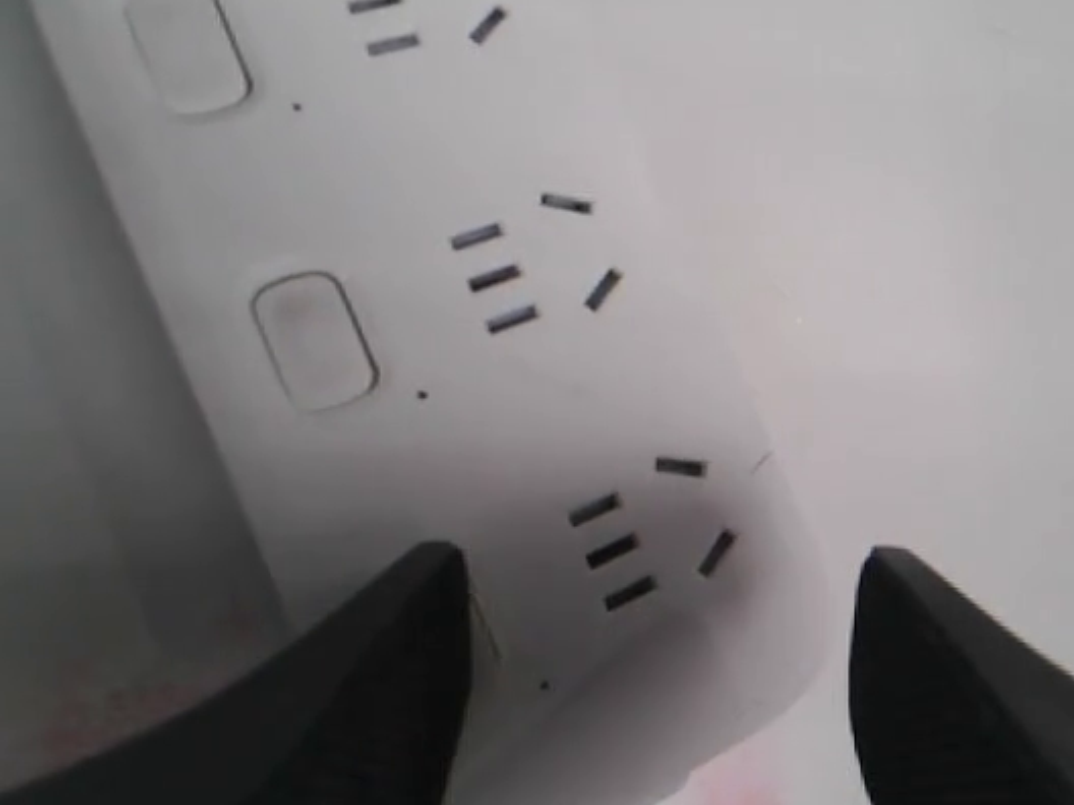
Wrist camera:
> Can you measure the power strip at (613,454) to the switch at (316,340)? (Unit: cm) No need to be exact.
4 centimeters
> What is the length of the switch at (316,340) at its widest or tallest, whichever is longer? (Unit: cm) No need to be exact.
2 centimeters
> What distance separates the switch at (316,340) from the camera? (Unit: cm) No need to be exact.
13 centimeters
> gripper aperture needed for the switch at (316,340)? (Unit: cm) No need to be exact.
1 centimeter
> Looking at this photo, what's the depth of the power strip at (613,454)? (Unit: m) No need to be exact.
0.14 meters
